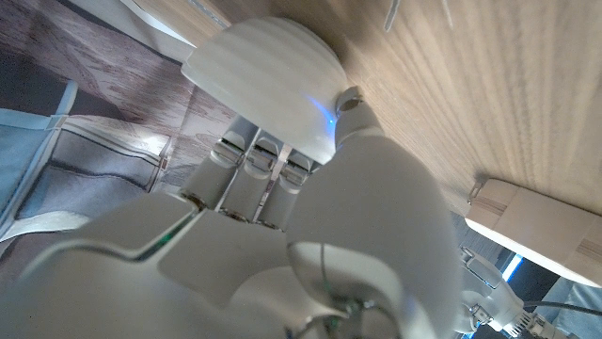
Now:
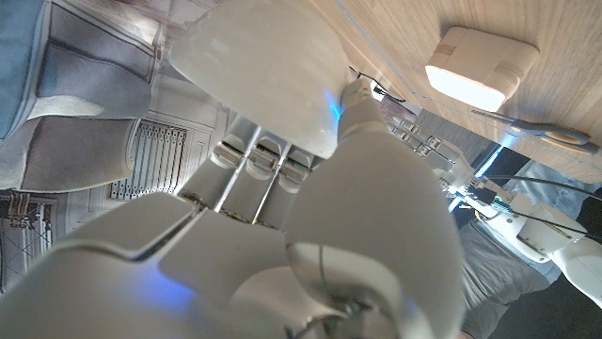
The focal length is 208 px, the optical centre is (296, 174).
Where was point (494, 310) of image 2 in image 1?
out of view
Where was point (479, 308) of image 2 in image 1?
out of view
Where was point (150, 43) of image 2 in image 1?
[156, 154]
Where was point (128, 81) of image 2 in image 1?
[126, 191]
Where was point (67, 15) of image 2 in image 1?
[74, 138]
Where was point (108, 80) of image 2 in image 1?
[105, 192]
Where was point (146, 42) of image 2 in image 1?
[153, 154]
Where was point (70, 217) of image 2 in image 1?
out of view
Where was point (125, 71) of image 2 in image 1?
[125, 181]
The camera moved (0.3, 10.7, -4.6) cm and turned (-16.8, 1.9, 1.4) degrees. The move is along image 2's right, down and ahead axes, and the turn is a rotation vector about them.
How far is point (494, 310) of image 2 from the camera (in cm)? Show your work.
Same point in image 1: out of view, so can't triangulate
Depth ≈ 102.9 cm
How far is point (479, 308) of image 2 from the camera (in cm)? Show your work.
Same point in image 1: out of view, so can't triangulate
Depth ≈ 106.3 cm
